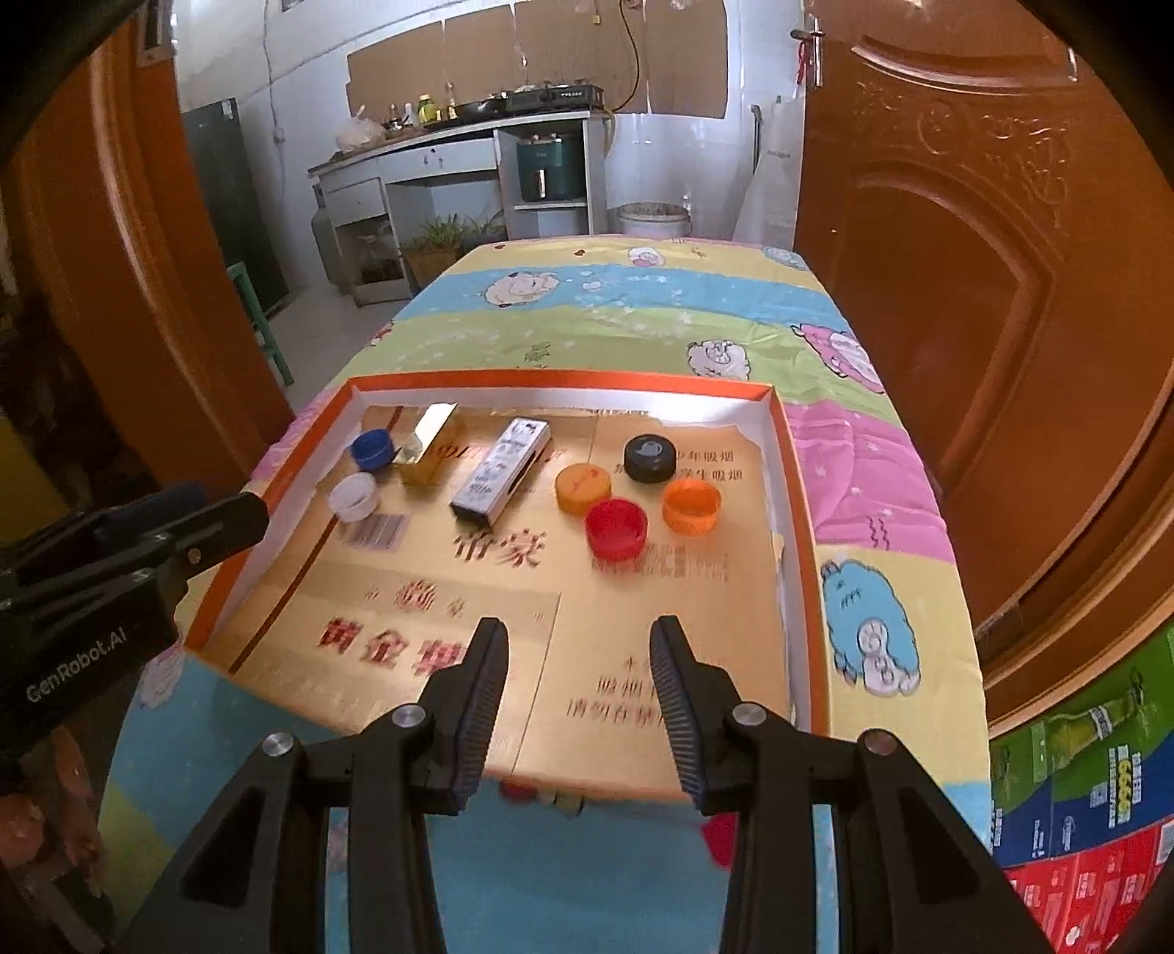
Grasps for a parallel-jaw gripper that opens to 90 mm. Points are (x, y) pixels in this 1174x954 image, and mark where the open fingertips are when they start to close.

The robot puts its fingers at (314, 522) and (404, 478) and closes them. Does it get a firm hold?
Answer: No

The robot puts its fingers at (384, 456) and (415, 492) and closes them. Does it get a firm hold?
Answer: No

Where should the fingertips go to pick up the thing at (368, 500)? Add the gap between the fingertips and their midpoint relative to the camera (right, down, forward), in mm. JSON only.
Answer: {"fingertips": [[321, 509], [399, 497]], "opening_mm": 57, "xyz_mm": [-137, -5, 252]}

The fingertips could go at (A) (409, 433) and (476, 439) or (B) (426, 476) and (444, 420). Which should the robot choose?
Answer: A

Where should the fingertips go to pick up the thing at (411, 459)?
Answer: [[393, 446], [480, 451]]

